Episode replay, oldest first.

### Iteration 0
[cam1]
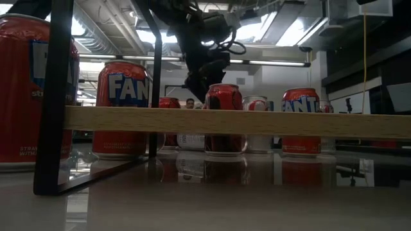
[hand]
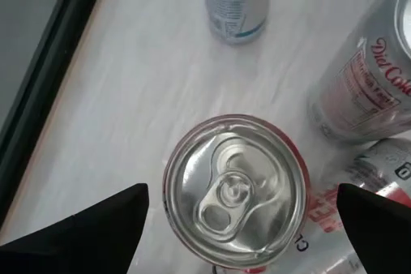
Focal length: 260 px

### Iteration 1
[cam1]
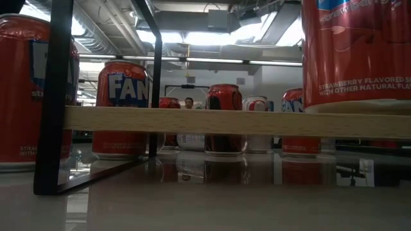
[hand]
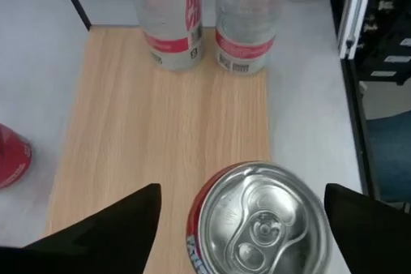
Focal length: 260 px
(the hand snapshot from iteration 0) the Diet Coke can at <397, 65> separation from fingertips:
3 in.
